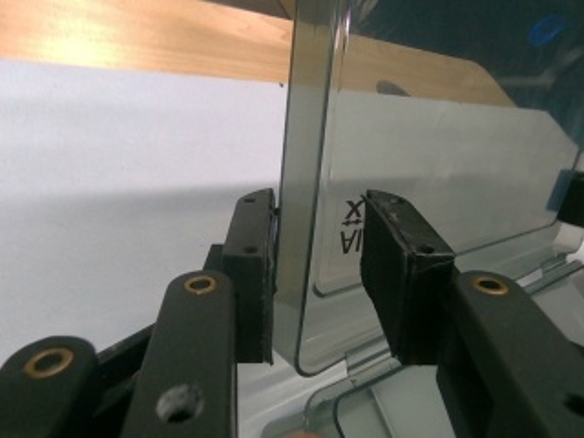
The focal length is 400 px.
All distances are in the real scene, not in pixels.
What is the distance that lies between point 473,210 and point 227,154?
114 mm

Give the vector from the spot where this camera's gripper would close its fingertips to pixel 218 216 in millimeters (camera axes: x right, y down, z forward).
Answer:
(-35, -3, 43)

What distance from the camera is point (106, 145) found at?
5.74 inches

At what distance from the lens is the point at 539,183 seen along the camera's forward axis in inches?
8.02

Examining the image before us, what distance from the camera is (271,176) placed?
182mm

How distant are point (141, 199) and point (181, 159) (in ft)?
0.090

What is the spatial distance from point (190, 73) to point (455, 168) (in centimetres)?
15.4

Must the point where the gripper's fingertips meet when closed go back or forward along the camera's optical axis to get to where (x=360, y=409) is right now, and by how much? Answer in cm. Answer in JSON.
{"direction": "forward", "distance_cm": 2.5}

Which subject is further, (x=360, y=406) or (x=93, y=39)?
(x=93, y=39)

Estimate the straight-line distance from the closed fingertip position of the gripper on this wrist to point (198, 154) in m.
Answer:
0.077

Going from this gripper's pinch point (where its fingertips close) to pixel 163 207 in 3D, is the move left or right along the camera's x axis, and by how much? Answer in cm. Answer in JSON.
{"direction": "left", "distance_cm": 5.3}

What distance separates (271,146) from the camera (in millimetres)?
193

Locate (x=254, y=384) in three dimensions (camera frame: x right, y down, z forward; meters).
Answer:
(-0.012, 0.053, 0.127)

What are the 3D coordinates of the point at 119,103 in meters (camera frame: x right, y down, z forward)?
(-0.071, -0.048, 0.160)

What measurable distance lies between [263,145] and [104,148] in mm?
73

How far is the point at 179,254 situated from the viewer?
137mm

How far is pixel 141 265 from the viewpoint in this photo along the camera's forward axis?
0.128 m

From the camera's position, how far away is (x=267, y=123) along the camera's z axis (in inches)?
7.92

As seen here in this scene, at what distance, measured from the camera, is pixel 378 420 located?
0.140 m

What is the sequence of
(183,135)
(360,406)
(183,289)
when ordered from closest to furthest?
(183,289), (360,406), (183,135)

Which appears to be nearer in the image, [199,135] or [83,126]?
[83,126]

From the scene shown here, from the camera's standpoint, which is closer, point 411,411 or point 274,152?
point 411,411

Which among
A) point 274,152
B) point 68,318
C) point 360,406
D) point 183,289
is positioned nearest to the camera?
point 183,289

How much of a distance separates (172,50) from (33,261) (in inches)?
6.40

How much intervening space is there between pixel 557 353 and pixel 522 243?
177 millimetres

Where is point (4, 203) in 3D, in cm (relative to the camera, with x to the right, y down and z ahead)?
(-8.7, -0.5, 11.6)

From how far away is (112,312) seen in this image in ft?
0.380
